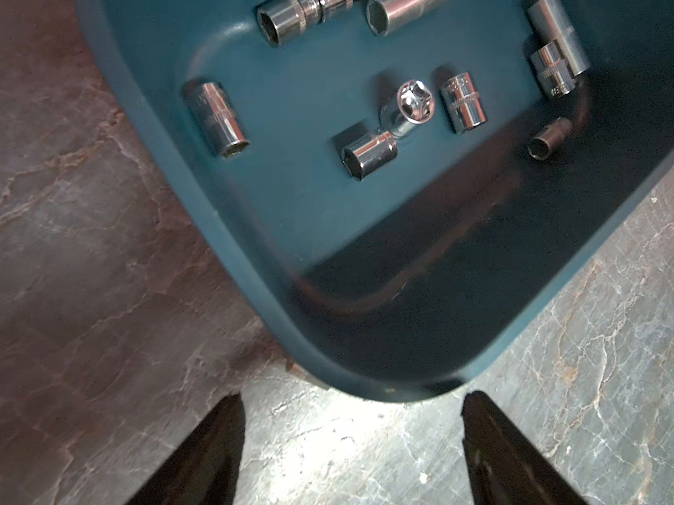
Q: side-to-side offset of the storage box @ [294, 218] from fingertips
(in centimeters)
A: Probably 2.7 centimeters to the left.
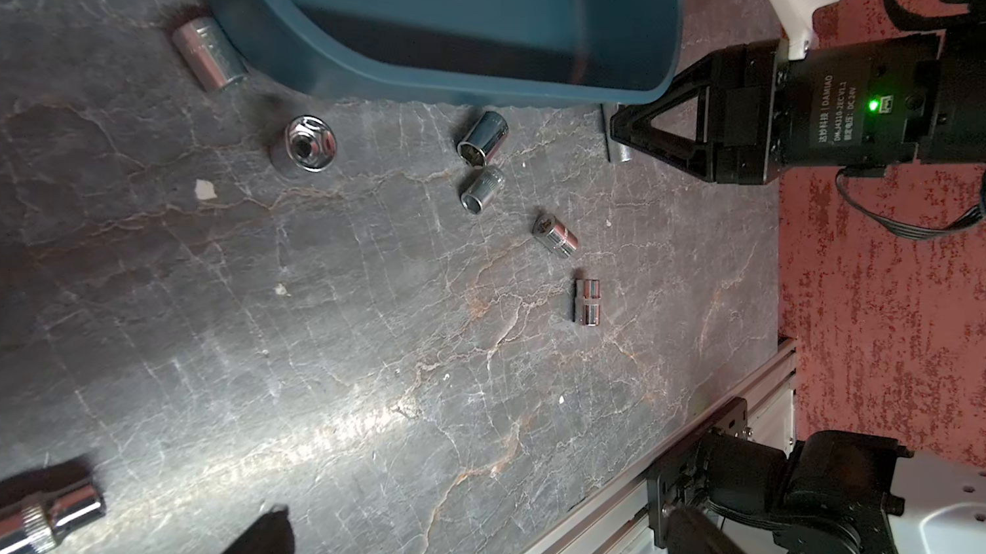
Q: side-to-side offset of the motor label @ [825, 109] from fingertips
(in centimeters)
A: Probably 17.4 centimeters to the right.
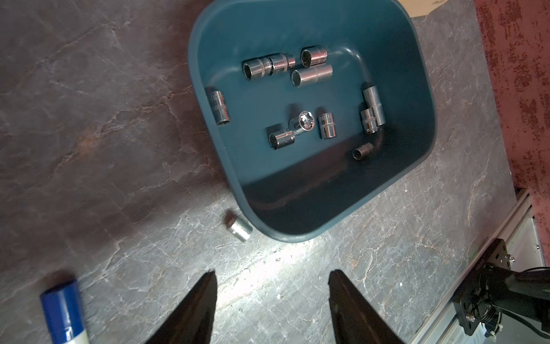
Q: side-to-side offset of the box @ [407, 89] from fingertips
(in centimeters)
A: Probably 16.5 centimeters to the right.
